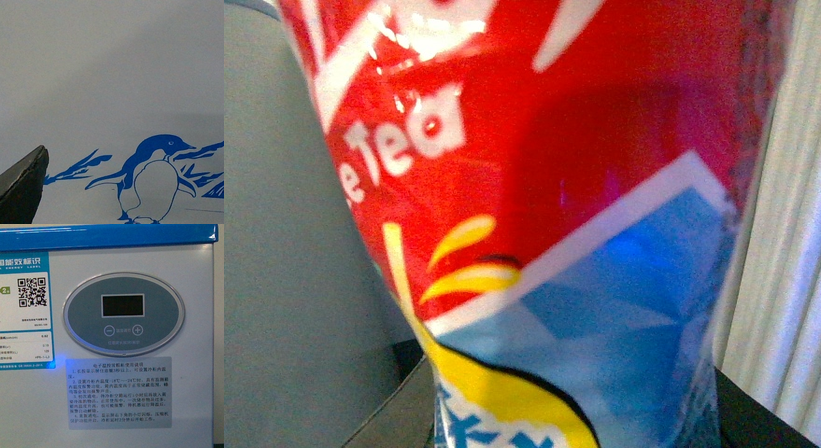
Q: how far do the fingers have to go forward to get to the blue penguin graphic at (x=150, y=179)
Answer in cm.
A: 9.2cm
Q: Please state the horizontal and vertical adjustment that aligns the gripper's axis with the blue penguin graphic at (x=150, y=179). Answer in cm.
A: right: 1.6cm, down: 11.0cm
